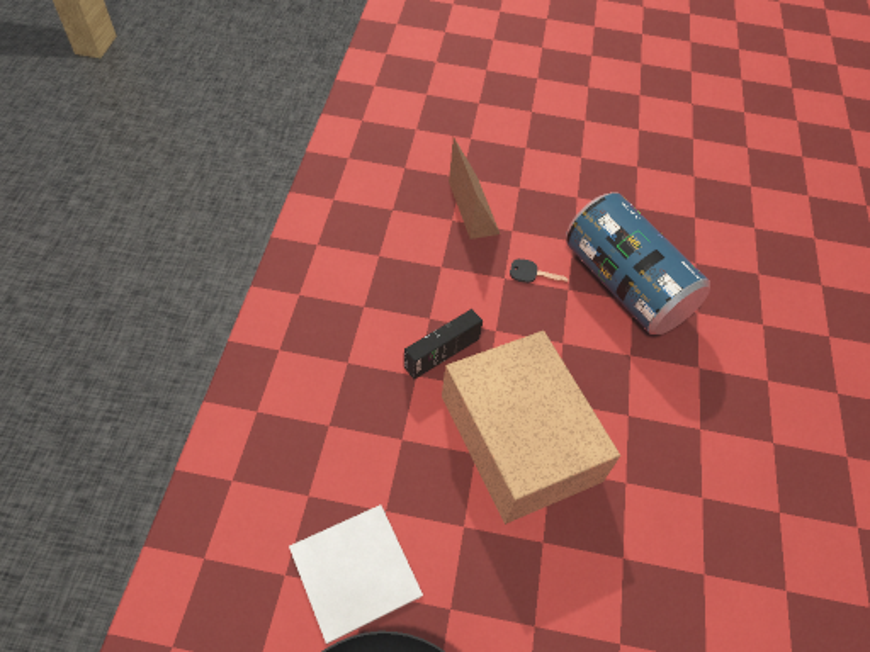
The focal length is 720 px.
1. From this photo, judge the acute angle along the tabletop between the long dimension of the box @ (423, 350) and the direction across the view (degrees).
37
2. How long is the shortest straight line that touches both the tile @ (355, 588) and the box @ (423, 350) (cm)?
11.1
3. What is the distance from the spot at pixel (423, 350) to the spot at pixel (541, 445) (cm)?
12.6
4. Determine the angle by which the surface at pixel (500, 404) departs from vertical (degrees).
90
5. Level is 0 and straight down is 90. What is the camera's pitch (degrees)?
56
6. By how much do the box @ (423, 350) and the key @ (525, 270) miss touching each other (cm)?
7.0
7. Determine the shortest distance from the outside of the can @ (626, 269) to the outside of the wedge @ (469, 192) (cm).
6.5
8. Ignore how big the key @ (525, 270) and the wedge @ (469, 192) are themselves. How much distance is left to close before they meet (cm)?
3.5
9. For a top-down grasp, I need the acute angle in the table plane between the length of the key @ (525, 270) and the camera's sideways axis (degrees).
14
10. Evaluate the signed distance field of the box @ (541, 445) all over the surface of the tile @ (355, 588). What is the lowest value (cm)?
7.7
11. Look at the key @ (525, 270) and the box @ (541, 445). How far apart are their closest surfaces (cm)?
8.6
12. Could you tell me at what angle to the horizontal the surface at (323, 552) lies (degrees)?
0
